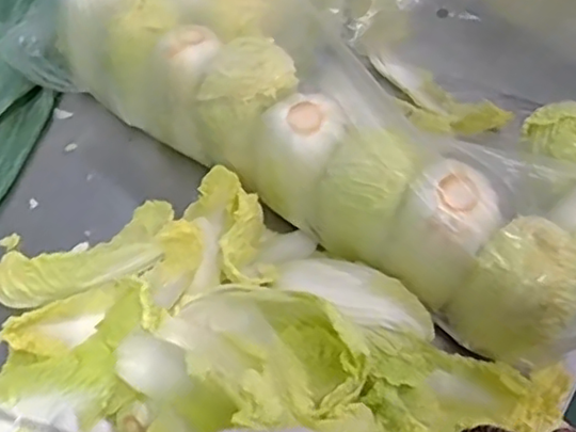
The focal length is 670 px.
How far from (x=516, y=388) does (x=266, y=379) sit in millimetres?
225

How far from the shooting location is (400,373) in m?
0.544

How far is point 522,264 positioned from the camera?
515 millimetres

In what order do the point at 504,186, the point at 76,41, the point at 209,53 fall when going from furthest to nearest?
the point at 76,41, the point at 209,53, the point at 504,186

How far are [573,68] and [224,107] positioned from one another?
336 millimetres

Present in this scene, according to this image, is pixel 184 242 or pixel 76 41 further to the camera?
pixel 76 41

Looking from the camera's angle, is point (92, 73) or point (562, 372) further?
point (92, 73)

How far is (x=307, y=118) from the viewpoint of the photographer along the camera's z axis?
1.910 ft

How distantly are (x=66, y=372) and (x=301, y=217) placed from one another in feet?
0.799

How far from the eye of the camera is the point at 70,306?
2.072 feet

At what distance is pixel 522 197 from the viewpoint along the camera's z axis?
1.769 ft

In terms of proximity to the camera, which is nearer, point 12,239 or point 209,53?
point 209,53

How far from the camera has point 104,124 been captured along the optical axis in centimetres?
76.8

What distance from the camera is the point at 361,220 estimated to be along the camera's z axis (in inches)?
23.03

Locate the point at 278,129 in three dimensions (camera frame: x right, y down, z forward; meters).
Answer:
(-0.008, -0.077, 0.588)

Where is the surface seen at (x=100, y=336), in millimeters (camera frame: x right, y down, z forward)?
(-157, 99, 596)

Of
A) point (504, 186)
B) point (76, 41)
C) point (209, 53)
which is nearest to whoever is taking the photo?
point (504, 186)

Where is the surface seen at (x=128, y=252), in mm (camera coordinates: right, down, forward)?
(-149, 31, 651)

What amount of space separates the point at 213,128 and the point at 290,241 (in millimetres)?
144

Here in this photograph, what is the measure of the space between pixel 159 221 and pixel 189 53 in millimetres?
179

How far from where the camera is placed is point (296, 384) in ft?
1.643

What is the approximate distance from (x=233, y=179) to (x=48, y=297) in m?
0.194

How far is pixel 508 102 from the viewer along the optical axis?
2.427 feet
